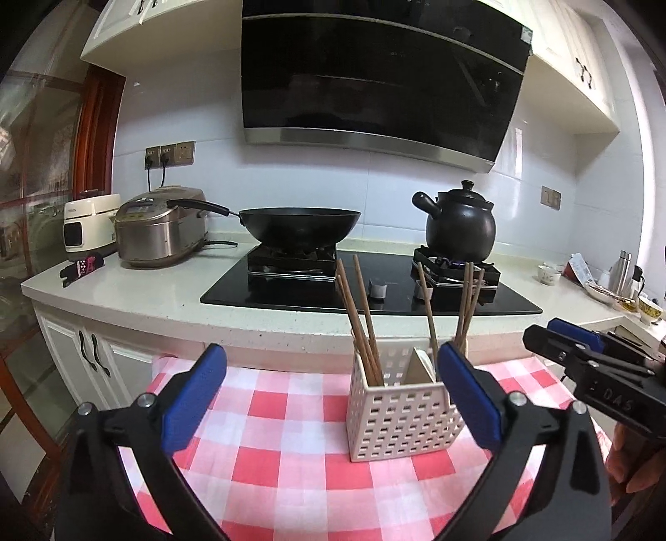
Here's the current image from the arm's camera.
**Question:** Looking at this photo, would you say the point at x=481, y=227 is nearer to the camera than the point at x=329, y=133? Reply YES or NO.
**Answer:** YES.

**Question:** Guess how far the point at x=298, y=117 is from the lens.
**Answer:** 68.7 cm.

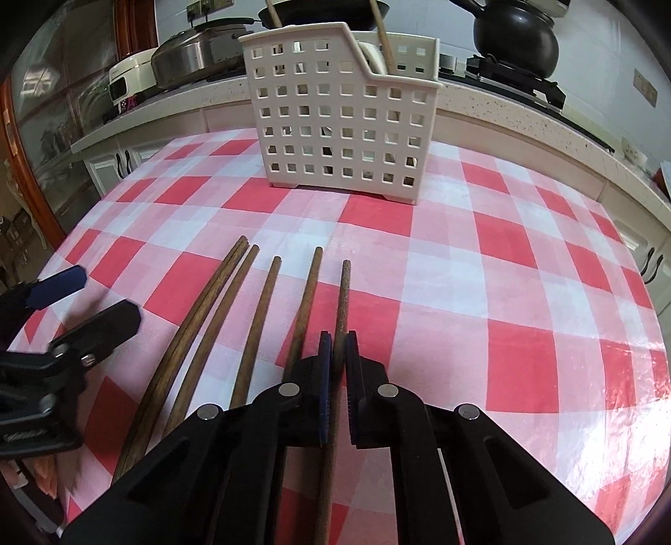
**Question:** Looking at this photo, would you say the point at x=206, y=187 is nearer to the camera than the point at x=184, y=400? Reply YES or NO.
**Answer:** NO.

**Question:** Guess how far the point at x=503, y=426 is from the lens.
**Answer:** 9.7 cm.

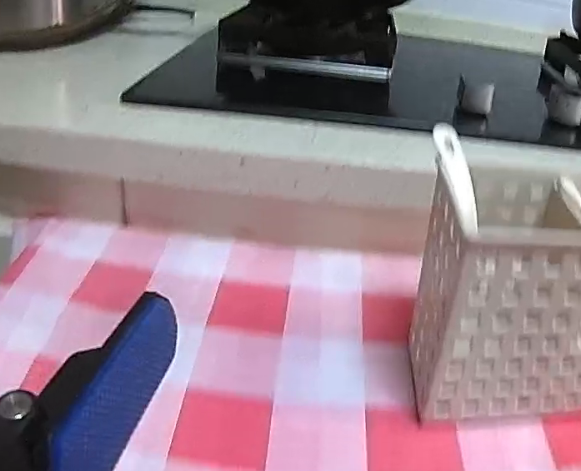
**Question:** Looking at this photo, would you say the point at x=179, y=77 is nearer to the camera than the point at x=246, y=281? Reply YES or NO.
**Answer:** NO.

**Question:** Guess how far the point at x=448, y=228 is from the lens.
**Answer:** 24.6 cm.

